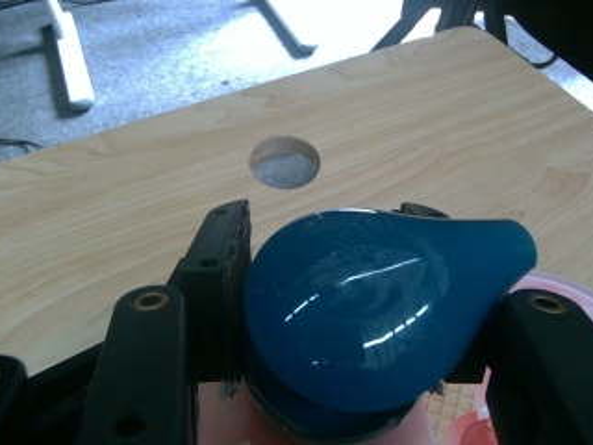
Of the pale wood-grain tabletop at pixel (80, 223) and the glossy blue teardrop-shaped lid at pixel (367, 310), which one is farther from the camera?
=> the pale wood-grain tabletop
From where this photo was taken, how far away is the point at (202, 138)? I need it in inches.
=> about 11.6 inches
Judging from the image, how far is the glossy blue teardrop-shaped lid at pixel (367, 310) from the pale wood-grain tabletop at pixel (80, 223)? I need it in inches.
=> about 9.1 inches
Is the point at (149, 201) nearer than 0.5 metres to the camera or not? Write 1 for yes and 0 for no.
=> 1
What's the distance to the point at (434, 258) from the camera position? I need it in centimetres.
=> about 7.8 centimetres
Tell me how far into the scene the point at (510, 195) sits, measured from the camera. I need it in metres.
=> about 0.276 metres
